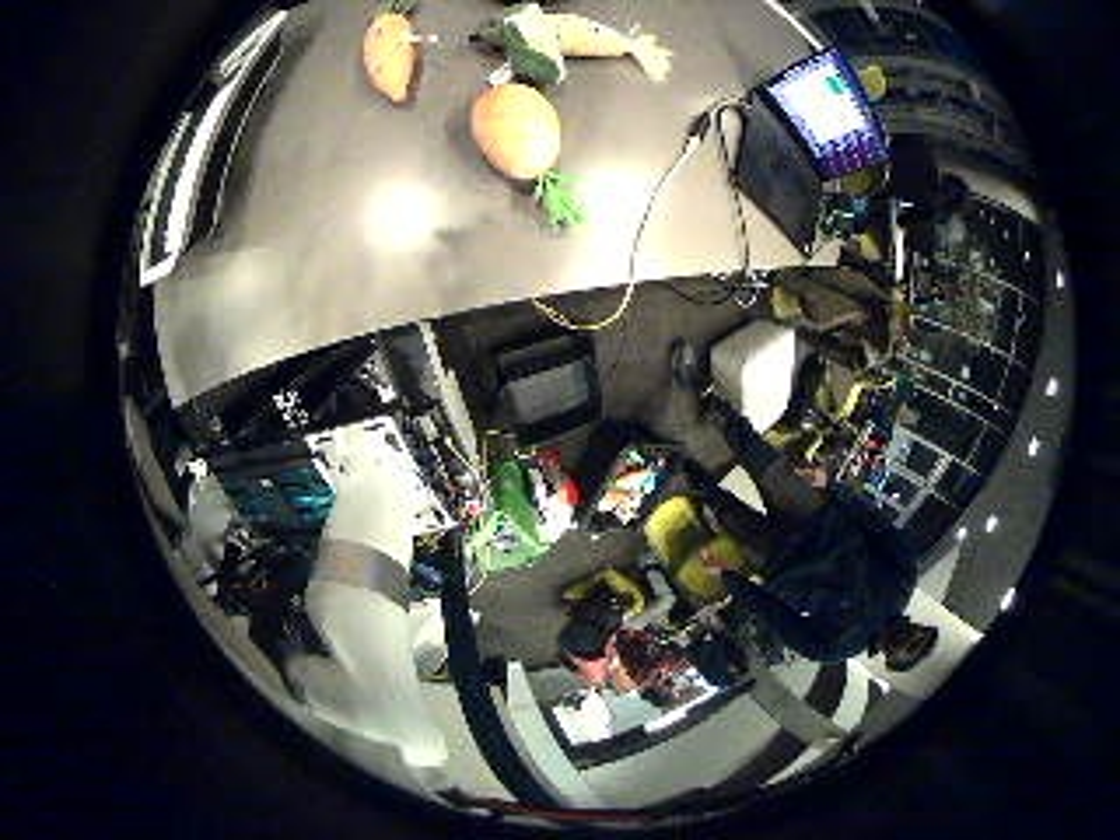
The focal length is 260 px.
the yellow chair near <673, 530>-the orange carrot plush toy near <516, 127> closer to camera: the orange carrot plush toy
